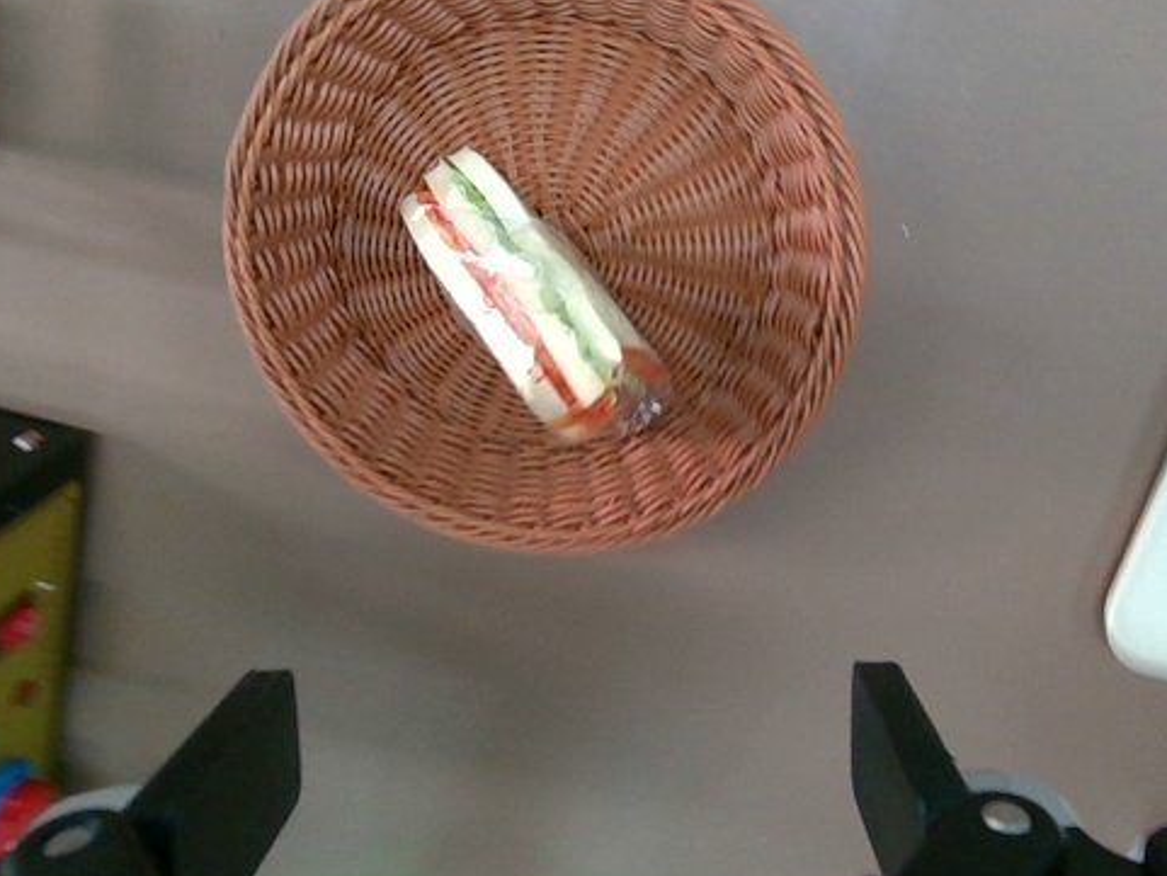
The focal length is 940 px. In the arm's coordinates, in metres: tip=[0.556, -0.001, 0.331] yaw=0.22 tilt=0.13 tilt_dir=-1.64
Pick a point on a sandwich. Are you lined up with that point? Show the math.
Sandwich: at (564, 343)
Spot straight below the gripper: (632, 257)
Offset right in the picture ≈ -0.024 m
Offset up in the picture ≈ -0.014 m
Picture right, in the arm's axes = (cos(yaw), sin(yaw)) = (cos(0.22), sin(0.22)) = (0.976, 0.218)
Picture up, in the arm's axes = (-sin(yaw), cos(yaw)) = (-0.218, 0.976)
Move = offset right × picture right + offset up × picture up = -0.024 × (0.976, 0.218) + (-0.014) × (-0.218, 0.976) = (-0.020, -0.019) m
Goal = tip + move = (0.556, -0.001) + (-0.020, -0.019) = (0.536, -0.020) m
Distance to move = √((-0.020)² + (-0.019)²) = 0.028 m
Lined up (within 0.02 m)? 0.028 ≥ 0.02, so no
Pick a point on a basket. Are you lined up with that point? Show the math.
Basket: at (622, 83)
Spot straight below the gripper: (632, 257)
Offset right in the picture ≈ -0.004 m
Offset up in the picture ≈ 0.085 m
Picture right, in the arm's axes = (cos(yaw), sin(yaw)) = (cos(0.22), sin(0.22)) = (0.976, 0.218)
Picture up, in the arm's axes = (-sin(yaw), cos(yaw)) = (-0.218, 0.976)
Move = offset right × picture right + offset up × picture up = -0.004 × (0.976, 0.218) + 0.085 × (-0.218, 0.976) = (-0.022, 0.082) m
Goal = tip + move = (0.556, -0.001) + (-0.022, 0.082) = (0.534, 0.081) m
Distance to move = √((-0.022)² + 0.082²) = 0.085 m
Lined up (within 0.02 m)? 0.085 ≥ 0.02, so no
